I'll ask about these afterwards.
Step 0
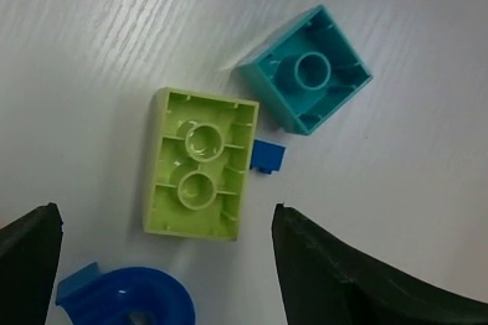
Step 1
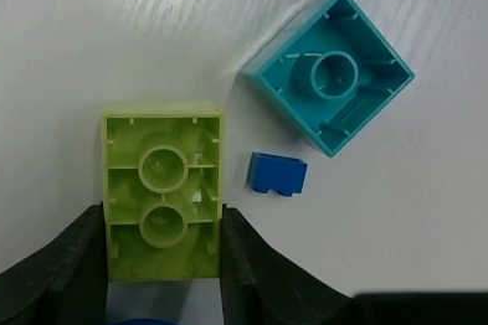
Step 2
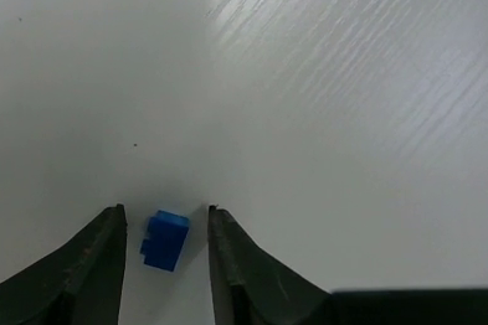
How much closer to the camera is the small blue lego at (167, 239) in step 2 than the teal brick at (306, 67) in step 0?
2 cm
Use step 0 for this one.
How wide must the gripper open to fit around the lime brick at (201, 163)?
3 cm
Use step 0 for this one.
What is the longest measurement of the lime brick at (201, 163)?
5 cm
